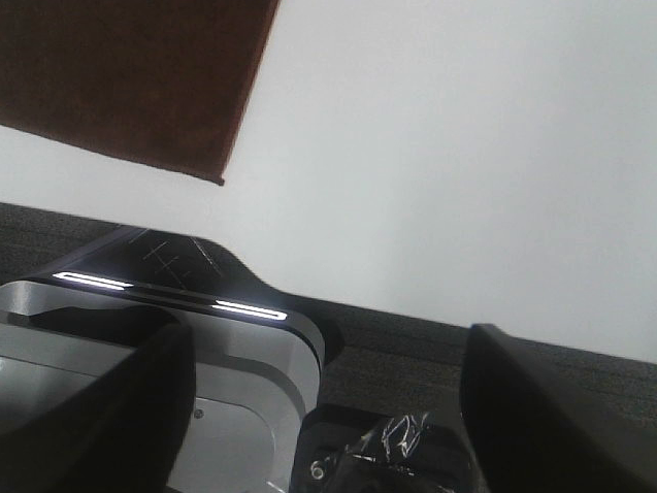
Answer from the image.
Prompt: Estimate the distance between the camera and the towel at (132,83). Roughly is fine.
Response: roughly 0.33 m

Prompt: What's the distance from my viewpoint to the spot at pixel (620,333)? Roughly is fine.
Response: roughly 0.30 m

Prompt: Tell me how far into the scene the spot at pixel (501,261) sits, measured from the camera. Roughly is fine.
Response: roughly 0.31 m

